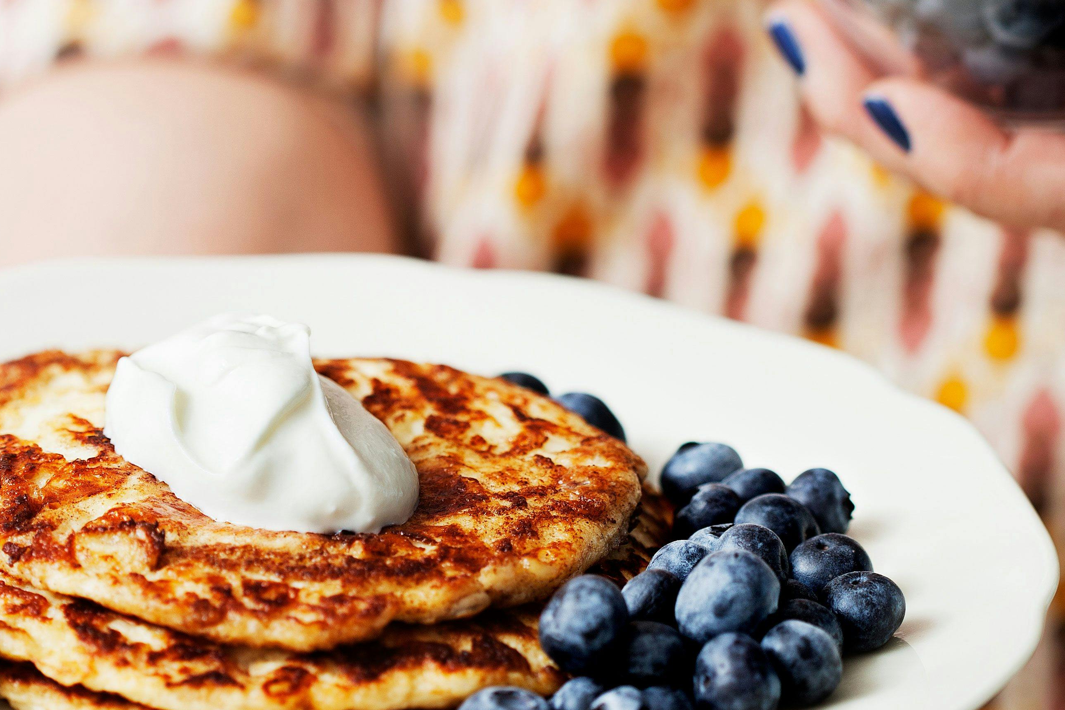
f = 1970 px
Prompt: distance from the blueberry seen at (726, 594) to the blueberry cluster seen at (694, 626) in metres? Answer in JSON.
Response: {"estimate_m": 0.006}

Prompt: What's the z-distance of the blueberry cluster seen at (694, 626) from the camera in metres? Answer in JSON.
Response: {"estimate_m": 0.277}

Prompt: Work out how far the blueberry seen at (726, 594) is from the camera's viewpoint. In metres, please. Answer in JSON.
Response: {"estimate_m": 0.275}

